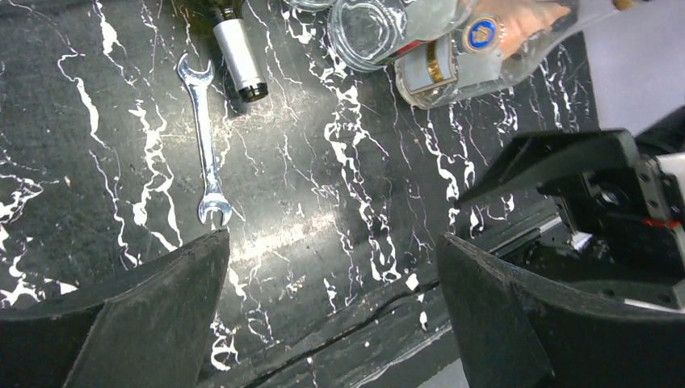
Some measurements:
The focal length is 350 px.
the wine bottle at pixel 239,55 camera range	31 cm
sensor-to-spot at 353,103 distance	42 cm
more distant: the spot at 213,265 or the spot at 162,94	the spot at 162,94
depth at the spot at 317,170	40 cm
the spot at 433,65 distance from viewpoint	37 cm
the spot at 407,141 z-depth	46 cm
distance between the wine bottle at pixel 239,55 and the spot at 162,94	9 cm
